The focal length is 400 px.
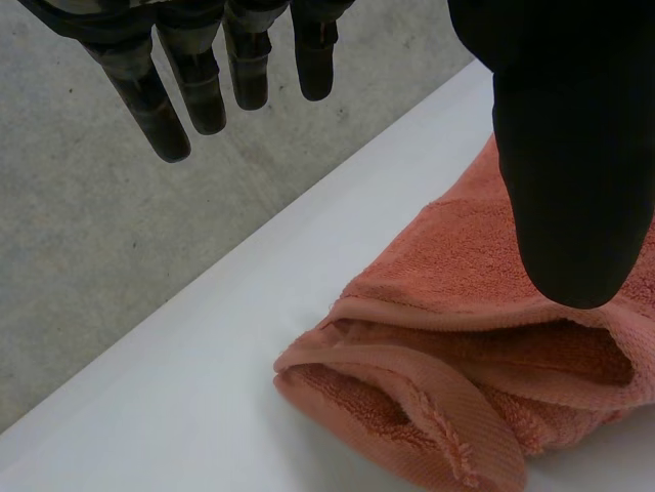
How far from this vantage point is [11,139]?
1.737 feet

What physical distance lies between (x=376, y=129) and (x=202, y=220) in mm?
368

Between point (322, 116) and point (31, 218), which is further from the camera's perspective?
point (322, 116)

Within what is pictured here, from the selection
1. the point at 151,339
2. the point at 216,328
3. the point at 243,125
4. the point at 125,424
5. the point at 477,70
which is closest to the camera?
the point at 125,424

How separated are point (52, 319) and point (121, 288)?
0.098m

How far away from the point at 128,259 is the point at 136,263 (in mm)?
13

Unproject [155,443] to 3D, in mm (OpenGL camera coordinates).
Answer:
(-140, -156, -322)

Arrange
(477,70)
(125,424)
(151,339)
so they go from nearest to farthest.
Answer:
(125,424) < (151,339) < (477,70)

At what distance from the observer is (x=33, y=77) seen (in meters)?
0.532

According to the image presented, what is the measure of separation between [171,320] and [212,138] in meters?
0.292

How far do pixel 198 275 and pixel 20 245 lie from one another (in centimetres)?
24.1

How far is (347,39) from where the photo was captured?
2.377 ft

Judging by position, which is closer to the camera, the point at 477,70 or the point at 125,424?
the point at 125,424

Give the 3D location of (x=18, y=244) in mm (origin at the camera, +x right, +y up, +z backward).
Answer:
(-425, 7, -547)

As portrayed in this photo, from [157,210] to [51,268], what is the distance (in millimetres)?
164

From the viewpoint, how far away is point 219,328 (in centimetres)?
43.9

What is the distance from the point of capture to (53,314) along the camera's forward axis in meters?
0.575

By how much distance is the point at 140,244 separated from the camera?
2.016 feet

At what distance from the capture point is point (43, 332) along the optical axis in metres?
0.572

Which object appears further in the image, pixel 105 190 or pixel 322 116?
pixel 322 116

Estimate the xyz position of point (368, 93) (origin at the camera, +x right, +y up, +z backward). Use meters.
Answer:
(0.076, 0.294, -0.757)

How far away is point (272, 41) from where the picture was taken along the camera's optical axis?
666 millimetres

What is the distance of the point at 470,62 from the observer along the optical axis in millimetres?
856
